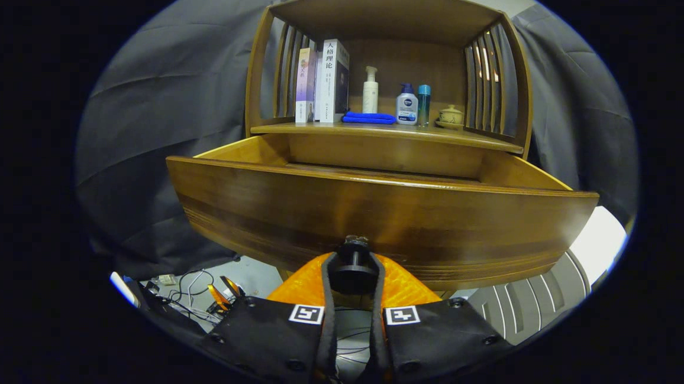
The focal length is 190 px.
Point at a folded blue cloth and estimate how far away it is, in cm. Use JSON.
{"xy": [369, 117], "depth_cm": 47.0}
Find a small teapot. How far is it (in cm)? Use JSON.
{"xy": [450, 117], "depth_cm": 49.1}
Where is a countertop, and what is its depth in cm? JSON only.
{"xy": [390, 132], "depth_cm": 30.1}
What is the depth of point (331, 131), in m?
0.312
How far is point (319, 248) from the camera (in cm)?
15.2
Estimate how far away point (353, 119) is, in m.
0.469
